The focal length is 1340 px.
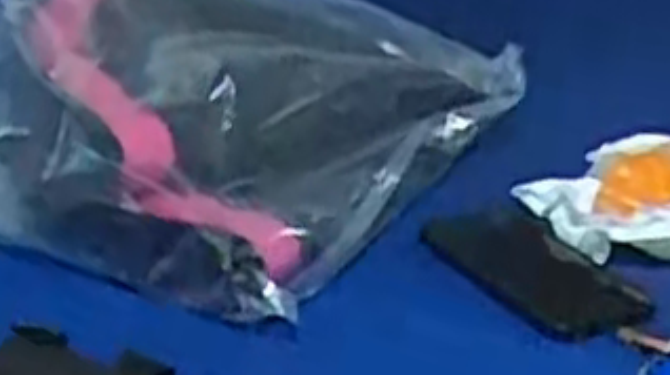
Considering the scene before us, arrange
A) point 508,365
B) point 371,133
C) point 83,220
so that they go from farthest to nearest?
point 371,133 → point 83,220 → point 508,365

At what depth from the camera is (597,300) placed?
89.2 cm

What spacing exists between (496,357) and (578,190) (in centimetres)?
18.9

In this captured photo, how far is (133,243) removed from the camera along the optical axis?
817mm

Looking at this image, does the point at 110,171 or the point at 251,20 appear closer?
the point at 110,171

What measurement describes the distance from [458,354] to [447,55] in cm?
38.4

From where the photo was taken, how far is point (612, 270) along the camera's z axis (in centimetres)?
87.2

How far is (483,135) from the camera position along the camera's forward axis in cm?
101.0

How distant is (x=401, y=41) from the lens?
43.02 inches

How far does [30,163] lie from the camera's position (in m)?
0.860

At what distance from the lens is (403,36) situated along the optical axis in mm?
1084

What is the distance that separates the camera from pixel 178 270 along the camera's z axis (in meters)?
0.800

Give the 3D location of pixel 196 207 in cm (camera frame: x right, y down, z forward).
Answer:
(-8.1, 1.2, 79.3)

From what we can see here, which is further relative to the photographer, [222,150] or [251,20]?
[251,20]

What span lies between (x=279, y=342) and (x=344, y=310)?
0.043m

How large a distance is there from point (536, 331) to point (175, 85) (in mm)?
295

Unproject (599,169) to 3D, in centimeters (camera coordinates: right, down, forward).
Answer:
(18.2, -1.2, 92.2)

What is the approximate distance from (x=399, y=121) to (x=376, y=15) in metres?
0.129

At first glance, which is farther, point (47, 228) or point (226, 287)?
point (47, 228)

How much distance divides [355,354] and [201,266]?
0.341 feet

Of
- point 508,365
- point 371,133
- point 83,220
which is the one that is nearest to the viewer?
point 508,365

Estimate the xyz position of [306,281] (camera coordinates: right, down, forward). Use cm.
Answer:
(-1.7, 5.5, 78.3)

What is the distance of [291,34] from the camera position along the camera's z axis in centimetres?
103.4
